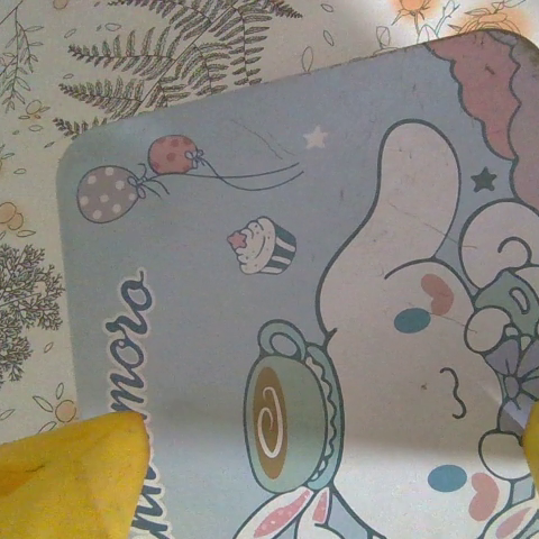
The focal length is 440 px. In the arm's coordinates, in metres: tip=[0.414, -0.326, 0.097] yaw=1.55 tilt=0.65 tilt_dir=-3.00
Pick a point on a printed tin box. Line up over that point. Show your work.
Printed tin box: pixel (334, 303)
Where the gripper would land: (337, 427)
Gap right in the picture ~ -0.001 m
Gap up in the picture ~ 0.027 m
Picture right, in the arm's axes = (cos(yaw), sin(yaw)) = (cos(1.55), sin(1.55)) = (0.021, 1.000)
Picture up, in the arm's axes = (-sin(yaw), cos(yaw)) = (-1.000, 0.021)
Move = gap right * picture right + gap up * picture up = -0.001 * (0.021, 1.000) + 0.027 * (-1.000, 0.021) = (-0.027, 0.000) m
New position = tip + move = (0.414, -0.326) + (-0.027, 0.000) = (0.387, -0.326) m
Distance to move = sqrt((-0.027)**2 + 0.000**2) = 0.027 m
Lined up before the move (within 0.02 m)? 0.027 >= 0.02, so no
